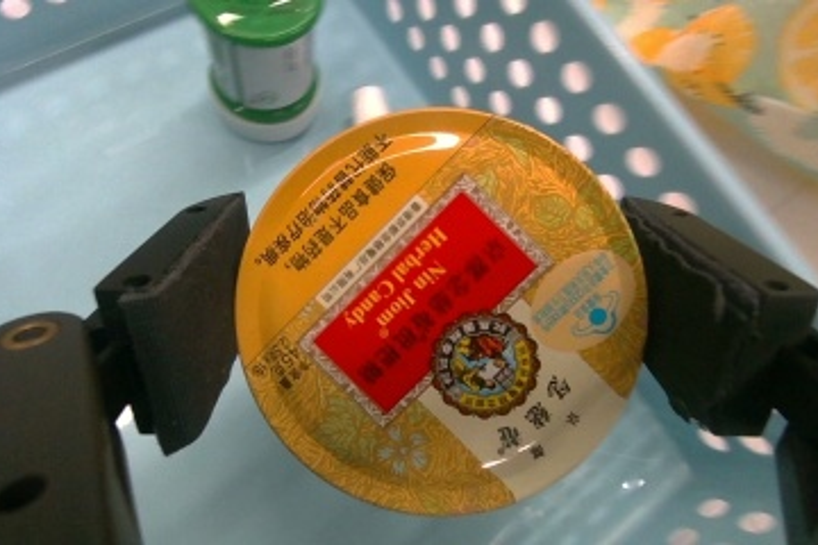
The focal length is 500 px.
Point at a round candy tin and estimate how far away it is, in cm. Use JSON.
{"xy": [441, 280], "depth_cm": 7.7}
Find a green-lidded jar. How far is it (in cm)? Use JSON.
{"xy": [257, 28], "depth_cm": 14.0}
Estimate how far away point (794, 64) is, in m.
0.183
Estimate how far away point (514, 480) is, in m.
0.078
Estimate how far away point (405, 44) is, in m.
0.196
